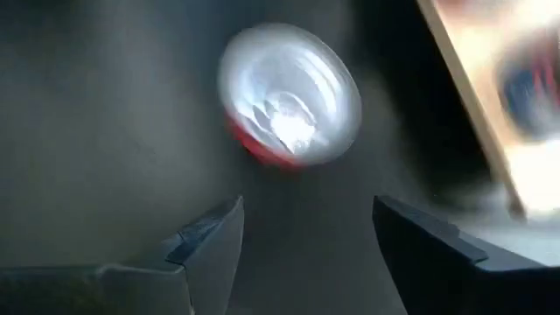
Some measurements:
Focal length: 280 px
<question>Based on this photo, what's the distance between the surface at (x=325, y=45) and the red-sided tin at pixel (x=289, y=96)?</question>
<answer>roughly 3.3 in</answer>
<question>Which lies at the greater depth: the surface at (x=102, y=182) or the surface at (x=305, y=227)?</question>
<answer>Looks like the surface at (x=305, y=227).</answer>
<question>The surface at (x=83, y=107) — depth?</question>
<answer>It's 7.2 in away.</answer>
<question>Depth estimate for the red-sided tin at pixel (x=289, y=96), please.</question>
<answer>Depth: 7.4 in.</answer>
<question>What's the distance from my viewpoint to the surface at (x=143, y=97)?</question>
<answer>Estimated at 7.7 in.</answer>
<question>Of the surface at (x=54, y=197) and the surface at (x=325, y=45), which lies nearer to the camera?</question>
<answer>The surface at (x=54, y=197) is in front.</answer>
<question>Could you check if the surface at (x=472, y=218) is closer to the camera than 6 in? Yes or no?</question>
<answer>no</answer>
